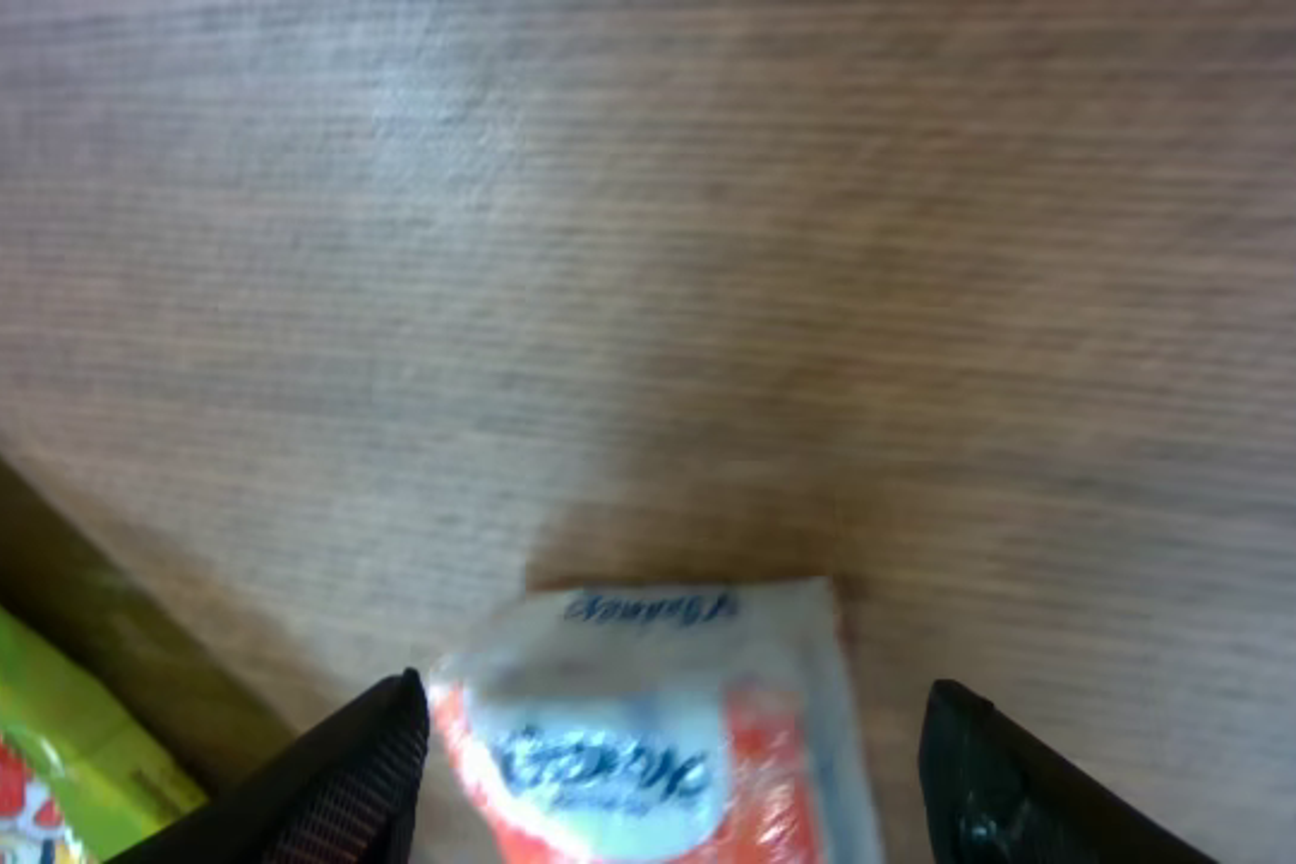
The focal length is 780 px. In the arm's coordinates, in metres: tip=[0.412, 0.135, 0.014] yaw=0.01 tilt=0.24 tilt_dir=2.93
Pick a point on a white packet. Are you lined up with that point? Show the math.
White packet: at (644, 706)
Spot straight below the gripper: (670, 714)
Gap right in the picture ≈ -0.003 m
Gap up in the picture ≈ 0.001 m
Picture right, in the arm's axes = (cos(yaw), sin(yaw)) = (cos(0.01), sin(0.01)) = (1.000, 0.010)
Picture up, in the arm's axes = (-sin(yaw), cos(yaw)) = (-0.010, 1.000)
Move = gap right × picture right + gap up × picture up = -0.003 × (1.000, 0.010) + 0.001 × (-0.010, 1.000) = (-0.003, 0.001) m
Goal = tip + move = (0.412, 0.135) + (-0.003, 0.001) = (0.409, 0.136) m
Length of the move = √((-0.003)² + 0.001²) = 0.003 m
Lined up (within 0.02 m)? 0.003 < 0.02, so yes
